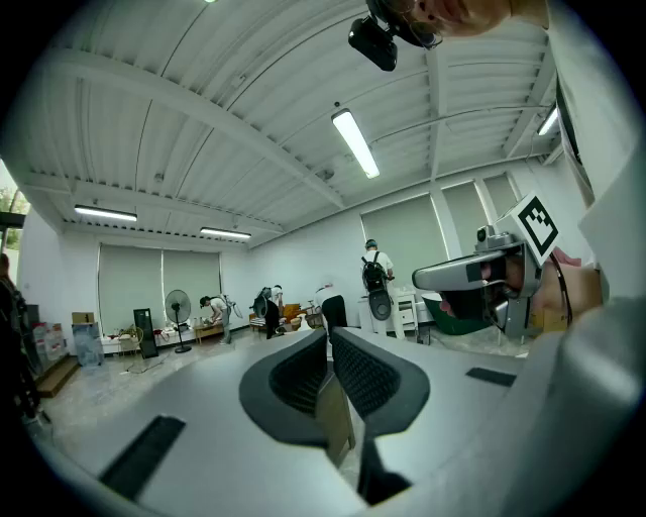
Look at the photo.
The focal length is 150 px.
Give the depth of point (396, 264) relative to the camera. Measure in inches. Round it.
about 117 in

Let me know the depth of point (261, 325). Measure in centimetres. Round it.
about 364 cm

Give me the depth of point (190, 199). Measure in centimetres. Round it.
about 205 cm

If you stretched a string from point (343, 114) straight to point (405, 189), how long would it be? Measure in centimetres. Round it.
about 243 cm

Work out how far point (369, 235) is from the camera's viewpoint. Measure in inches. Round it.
about 129 in

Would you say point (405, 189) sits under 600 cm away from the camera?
yes

